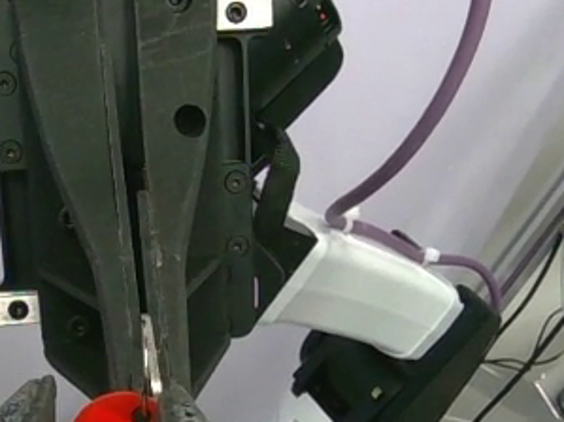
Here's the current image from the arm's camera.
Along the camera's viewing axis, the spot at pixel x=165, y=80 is 201 mm out.
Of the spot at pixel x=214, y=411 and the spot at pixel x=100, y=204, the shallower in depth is the spot at pixel x=100, y=204.
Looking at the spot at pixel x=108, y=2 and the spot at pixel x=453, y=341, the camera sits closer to the spot at pixel x=108, y=2.
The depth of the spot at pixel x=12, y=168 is 212 mm.
